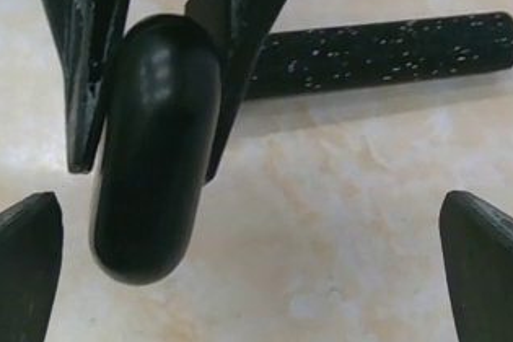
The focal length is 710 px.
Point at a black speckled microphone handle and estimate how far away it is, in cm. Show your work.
Location: (416, 51)
Edges: (378, 23), (385, 83)
Span in pixels = sqrt((385 - 378)^2 + (83 - 23)^2) = 60 px
Actual span: about 3.7 cm
Depth = focal length * actual span / span in pixels = 710 * 3.7 / 60 = 43.8 cm
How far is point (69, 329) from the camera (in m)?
0.36
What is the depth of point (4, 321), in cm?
11.3
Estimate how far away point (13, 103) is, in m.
0.42
